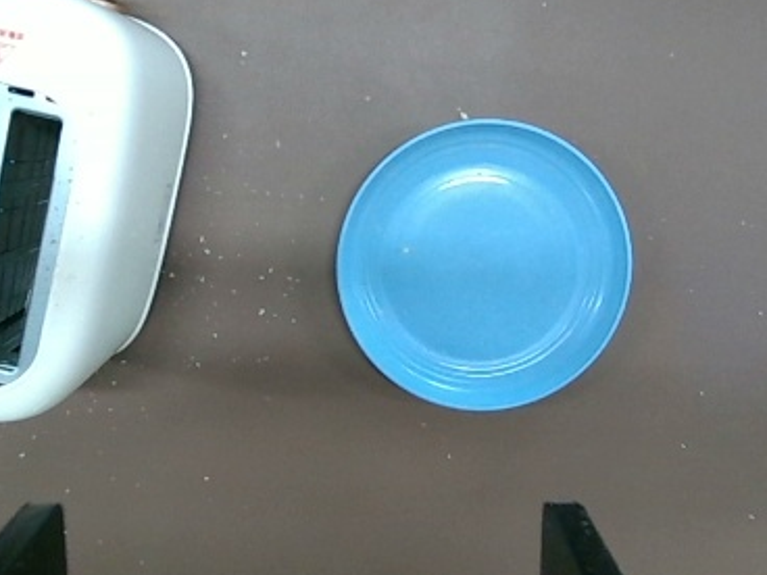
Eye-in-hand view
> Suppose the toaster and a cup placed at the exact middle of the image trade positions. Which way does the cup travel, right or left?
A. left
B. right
A
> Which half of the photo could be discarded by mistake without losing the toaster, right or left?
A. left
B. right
B
